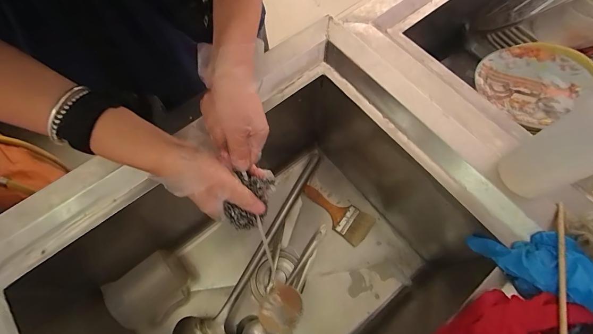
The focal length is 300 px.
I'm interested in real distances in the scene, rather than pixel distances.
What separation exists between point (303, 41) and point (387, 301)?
51.2 centimetres

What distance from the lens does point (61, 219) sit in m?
0.391

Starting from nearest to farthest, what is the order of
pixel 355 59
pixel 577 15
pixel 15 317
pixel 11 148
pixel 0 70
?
pixel 0 70 → pixel 15 317 → pixel 355 59 → pixel 577 15 → pixel 11 148

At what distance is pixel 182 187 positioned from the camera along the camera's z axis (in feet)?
0.936

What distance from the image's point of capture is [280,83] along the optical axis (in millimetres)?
478

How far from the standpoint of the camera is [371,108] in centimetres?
46.5

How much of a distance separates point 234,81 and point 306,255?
0.442 meters

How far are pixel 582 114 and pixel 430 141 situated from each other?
166 mm

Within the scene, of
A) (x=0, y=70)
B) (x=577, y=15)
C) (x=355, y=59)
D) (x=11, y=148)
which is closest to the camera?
(x=0, y=70)

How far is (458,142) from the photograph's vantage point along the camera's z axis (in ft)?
1.416

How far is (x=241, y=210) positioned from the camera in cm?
31.1

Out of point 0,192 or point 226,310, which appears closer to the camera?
point 226,310

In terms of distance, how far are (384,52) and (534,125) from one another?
1.011 feet

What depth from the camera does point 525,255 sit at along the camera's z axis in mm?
367

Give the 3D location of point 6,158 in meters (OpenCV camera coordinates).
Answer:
(-0.784, -0.024, 0.802)

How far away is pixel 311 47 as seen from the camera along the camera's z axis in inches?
19.60

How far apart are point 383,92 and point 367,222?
0.286 m

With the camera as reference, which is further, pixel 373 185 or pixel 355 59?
pixel 373 185

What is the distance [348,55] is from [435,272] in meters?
0.445

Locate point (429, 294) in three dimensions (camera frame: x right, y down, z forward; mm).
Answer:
(259, 247, 576)

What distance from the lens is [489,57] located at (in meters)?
0.616

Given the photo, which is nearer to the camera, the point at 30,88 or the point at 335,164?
the point at 30,88

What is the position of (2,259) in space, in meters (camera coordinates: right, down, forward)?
(-0.371, 0.117, 0.374)
